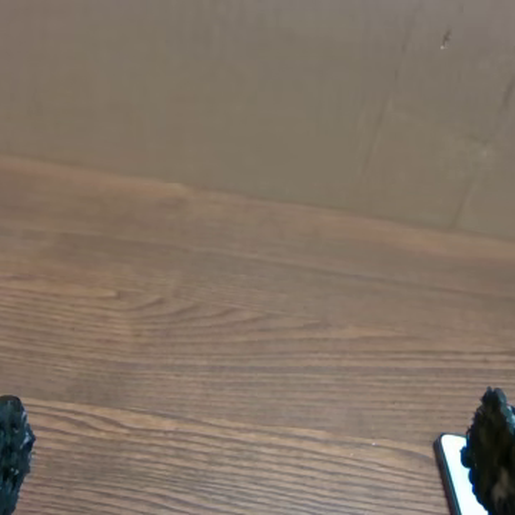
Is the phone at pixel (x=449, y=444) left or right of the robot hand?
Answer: Right
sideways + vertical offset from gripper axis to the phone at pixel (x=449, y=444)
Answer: 12.7 centimeters to the right, then 17.2 centimeters down
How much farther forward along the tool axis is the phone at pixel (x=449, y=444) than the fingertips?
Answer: 15.0 centimeters
